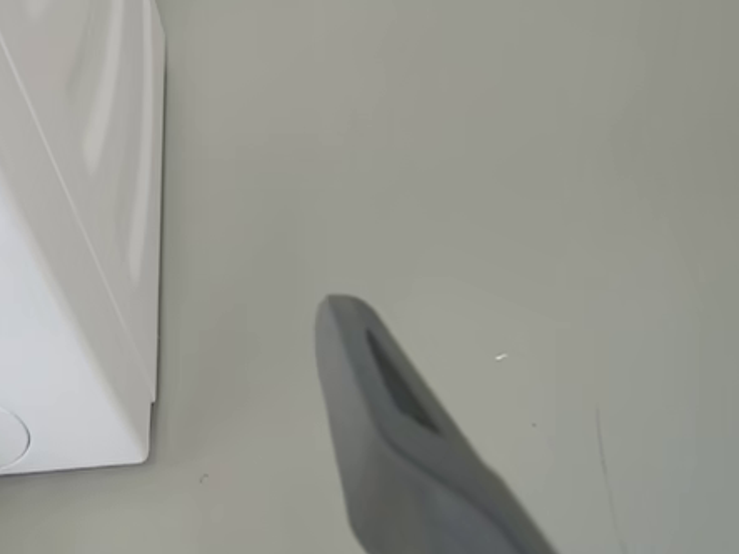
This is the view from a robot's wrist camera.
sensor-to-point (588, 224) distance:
57 centimeters
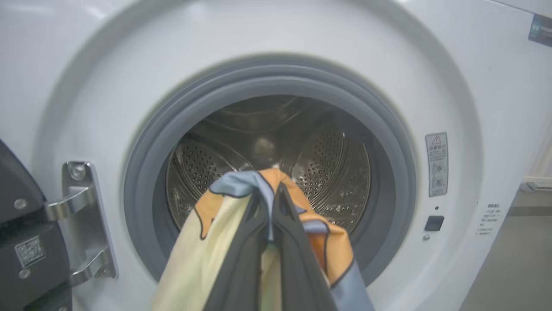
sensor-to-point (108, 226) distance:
20 centimeters
